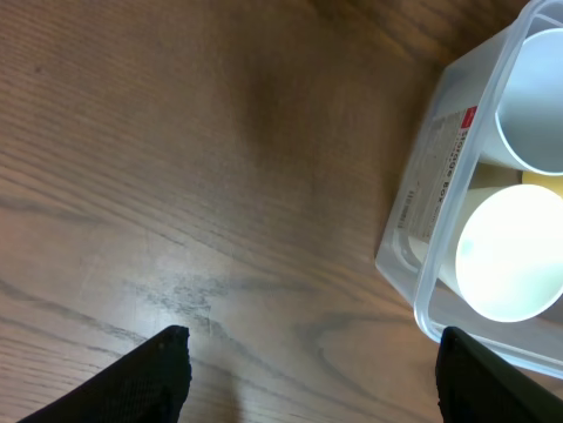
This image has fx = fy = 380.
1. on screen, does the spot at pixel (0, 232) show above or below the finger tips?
In the picture, the spot at pixel (0, 232) is above the finger tips.
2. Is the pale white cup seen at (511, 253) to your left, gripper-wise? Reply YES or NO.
NO
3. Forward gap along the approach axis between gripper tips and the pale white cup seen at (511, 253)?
Around 111 millimetres forward.
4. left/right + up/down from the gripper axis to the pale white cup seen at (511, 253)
Move the gripper 115 millimetres right and 42 millimetres down.
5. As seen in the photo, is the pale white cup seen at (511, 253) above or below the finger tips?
The pale white cup seen at (511, 253) appears above the finger tips in the photo.
